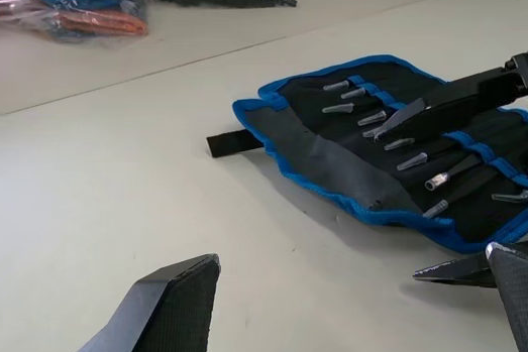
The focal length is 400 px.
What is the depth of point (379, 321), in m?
0.173
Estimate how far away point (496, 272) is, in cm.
10.0
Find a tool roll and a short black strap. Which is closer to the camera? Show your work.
Tool roll: at (457, 187), depth ~ 23.1 cm
Short black strap: at (229, 143), depth ~ 25.7 cm
Comparison: 23.1 < 25.7
Answer: tool roll
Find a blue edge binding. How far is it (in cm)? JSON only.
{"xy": [440, 229], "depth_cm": 20.6}
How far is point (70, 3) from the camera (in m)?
0.333
